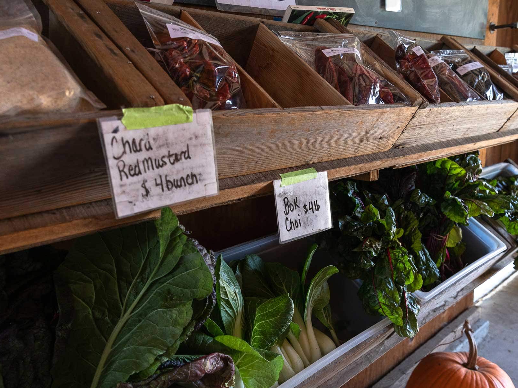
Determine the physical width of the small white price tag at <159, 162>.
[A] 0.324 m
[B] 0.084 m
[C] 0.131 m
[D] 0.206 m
C
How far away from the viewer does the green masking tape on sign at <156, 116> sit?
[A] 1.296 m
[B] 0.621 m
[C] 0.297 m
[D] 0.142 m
B
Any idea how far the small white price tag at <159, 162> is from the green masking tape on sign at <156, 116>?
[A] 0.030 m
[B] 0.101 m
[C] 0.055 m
C
